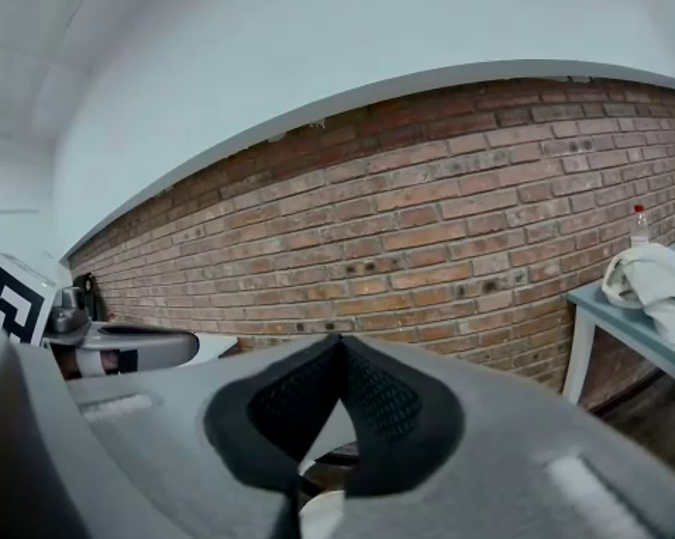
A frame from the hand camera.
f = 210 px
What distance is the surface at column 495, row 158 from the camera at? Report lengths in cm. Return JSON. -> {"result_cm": 46.2}
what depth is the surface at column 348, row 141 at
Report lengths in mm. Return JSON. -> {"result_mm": 553}
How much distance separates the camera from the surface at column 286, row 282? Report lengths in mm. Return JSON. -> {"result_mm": 712}
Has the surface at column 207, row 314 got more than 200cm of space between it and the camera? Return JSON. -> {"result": false}
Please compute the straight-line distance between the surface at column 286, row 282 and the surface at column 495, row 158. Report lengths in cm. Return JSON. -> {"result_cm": 74.4}
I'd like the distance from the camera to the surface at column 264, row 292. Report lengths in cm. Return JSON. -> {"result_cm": 74.7}
